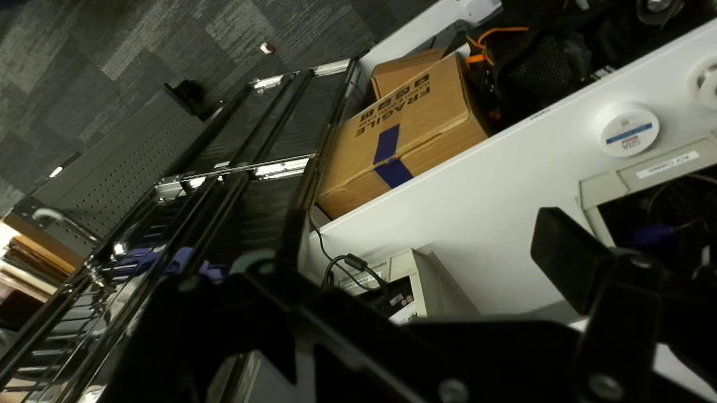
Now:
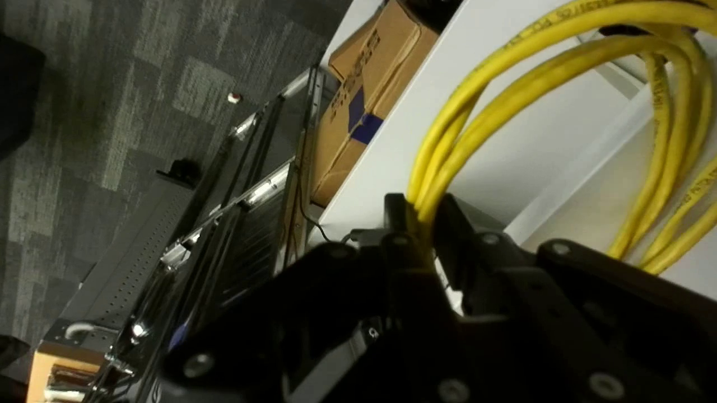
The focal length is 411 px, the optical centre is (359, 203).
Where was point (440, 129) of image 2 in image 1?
moved
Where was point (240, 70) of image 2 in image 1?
[283, 26]
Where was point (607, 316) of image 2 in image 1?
on the gripper
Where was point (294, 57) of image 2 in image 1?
[338, 38]
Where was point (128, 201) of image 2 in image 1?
[122, 95]
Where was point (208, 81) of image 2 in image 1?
[249, 22]
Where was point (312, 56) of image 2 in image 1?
[354, 45]
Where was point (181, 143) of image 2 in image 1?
[197, 65]
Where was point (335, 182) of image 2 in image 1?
[344, 198]
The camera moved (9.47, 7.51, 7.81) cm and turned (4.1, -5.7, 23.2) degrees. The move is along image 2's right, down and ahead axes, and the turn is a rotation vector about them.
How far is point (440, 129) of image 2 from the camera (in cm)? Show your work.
In image 1: it moved, so can't triangulate
Depth by eye ≈ 14.2 cm
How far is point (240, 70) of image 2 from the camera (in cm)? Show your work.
In image 1: (283, 26)
Lens distortion: small
Corrected for the turn = (283, 26) rotated by (-4.1, 5.7, -23.2) degrees = (270, 96)
Parallax in x = 270 − 240 = 30 px
Pixels from centre = 270 − 359 = -89 px
Depth = (focal length × move right − pixels from centre × move ahead) / parallax = (411 × 9.47 − (-89) × 7.81) / 30 = (3892.17 − (-695.09)) / 30 = 4587.26 / 30 = 152.9 cm
